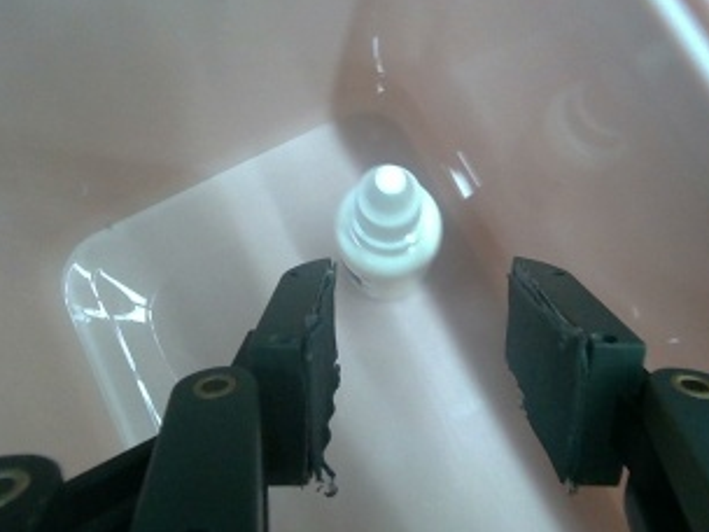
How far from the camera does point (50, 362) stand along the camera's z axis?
0.568ft

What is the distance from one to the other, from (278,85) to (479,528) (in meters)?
0.165

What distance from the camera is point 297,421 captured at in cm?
7.3

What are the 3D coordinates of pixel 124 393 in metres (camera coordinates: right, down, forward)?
(-0.082, 0.046, 0.186)

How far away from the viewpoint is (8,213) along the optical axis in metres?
0.157

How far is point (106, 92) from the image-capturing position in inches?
5.33

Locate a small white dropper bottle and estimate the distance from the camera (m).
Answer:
(388, 229), 0.124 m

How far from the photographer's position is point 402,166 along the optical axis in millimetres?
197

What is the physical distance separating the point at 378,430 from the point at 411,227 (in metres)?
0.087

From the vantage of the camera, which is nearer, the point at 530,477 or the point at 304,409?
the point at 304,409

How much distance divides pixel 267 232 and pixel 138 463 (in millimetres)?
135

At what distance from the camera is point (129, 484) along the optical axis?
6.3cm

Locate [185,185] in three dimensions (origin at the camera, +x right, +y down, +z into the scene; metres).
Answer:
(-0.064, -0.030, 0.195)

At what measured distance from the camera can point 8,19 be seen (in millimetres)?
105

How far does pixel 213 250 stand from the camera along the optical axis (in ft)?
0.634

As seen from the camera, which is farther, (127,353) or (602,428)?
(127,353)

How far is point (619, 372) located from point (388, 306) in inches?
4.76
